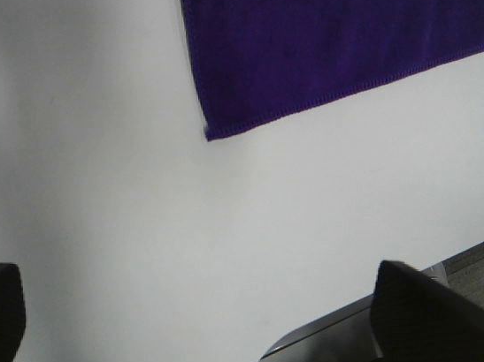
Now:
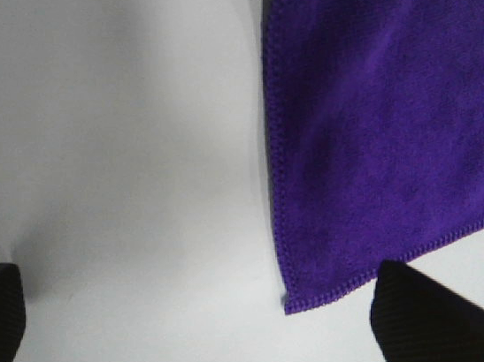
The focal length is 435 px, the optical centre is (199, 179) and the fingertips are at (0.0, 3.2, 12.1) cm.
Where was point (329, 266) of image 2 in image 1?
[236, 104]
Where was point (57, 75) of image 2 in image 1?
out of view
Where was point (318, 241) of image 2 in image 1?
[225, 83]
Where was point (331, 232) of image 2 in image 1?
[234, 78]
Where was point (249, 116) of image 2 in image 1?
out of view
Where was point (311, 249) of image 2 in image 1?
[221, 88]
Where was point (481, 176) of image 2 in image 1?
[345, 47]
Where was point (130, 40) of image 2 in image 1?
out of view
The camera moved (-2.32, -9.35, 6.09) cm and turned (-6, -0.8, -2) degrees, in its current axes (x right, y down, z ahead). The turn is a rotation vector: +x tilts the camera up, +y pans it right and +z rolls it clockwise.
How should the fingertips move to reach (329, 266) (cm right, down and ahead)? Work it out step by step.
In image 1: (236, 104)
Lens distortion: small
With the camera's turn undone = (236, 104) rotated by (6, 0.8, 2) degrees = (247, 57)
Parallax in y = 57 - 266 = -209 px
Pixels from centre = 57 - 179 = -122 px
Depth = (focal length * move down - pixels from centre * move ahead) / parallax = (435 * (-9.35) - (-122) * 6.09) / (-209) = (-4067.25 - (-742.98)) / (-209) = -3324.27 / (-209) = 15.9 cm
Right of the camera = (x - centre x) * depth / focal length = (329 - 199) * 15.9 / 435 = 4.8 cm
Down from the camera = (y - centre y) * depth / focal length = (266 - 179) * 15.9 / 435 = 3.2 cm
Offset = (right, down, depth) - fingertips = (4.8, 3.2, 15.9) - (0.0, 3.2, 12.1) = (4.8, 0.0, 3.8) cm
Between the fingers? no
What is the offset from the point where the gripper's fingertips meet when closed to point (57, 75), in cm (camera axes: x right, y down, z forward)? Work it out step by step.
In image 1: out of view, so can't triangulate
Depth by eye: about 10.6 cm
Right of the camera = (x - centre x) * depth / focal length = (57 - 199) * 10.6 / 435 = -3.5 cm
Down from the camera = (y - centre y) * depth / focal length = (75 - 179) * 10.6 / 435 = -2.5 cm
Offset = (right, down, depth) - fingertips = (-3.5, -2.5, 10.6) - (0.0, 3.2, 12.1) = (-3.5, -5.7, -1.5) cm
Between the fingers? no
